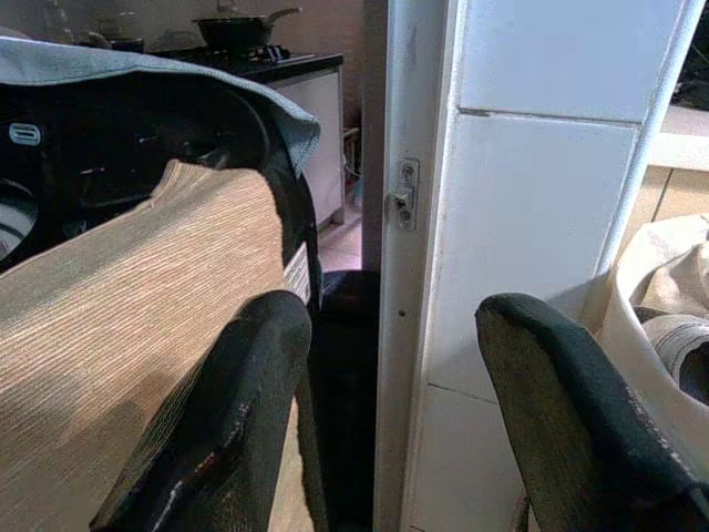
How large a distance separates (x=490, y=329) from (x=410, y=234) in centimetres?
28.0

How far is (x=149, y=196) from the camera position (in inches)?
10.23

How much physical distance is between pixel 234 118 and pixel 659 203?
0.47 meters

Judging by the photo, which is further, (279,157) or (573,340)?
(279,157)

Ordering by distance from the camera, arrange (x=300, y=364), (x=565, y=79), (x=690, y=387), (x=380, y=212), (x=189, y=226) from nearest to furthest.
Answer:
(x=300, y=364) < (x=189, y=226) < (x=690, y=387) < (x=565, y=79) < (x=380, y=212)

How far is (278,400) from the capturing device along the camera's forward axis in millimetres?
80

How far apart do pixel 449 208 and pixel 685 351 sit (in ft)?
0.59

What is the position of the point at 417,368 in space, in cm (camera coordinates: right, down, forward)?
(5.7, 9.8, 44.6)

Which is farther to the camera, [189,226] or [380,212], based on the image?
[380,212]

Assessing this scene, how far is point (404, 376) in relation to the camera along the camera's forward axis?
456 mm

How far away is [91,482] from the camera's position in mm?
143

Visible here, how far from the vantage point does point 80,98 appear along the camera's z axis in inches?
11.85

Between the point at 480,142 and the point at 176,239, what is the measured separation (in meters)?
0.23

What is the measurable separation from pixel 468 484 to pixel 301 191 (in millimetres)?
389

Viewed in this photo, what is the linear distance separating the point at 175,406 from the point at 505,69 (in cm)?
30.1

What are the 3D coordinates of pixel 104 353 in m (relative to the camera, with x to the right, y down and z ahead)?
(-0.083, 0.027, 0.146)

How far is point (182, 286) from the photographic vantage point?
179mm

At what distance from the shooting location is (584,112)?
0.948 feet

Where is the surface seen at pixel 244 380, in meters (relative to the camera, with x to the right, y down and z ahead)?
(-0.017, 0.016, 0.067)

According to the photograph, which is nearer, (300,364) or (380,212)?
(300,364)

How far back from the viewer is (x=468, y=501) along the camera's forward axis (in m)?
0.51

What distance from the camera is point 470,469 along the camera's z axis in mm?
488

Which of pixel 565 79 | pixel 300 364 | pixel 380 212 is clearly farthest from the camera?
pixel 380 212
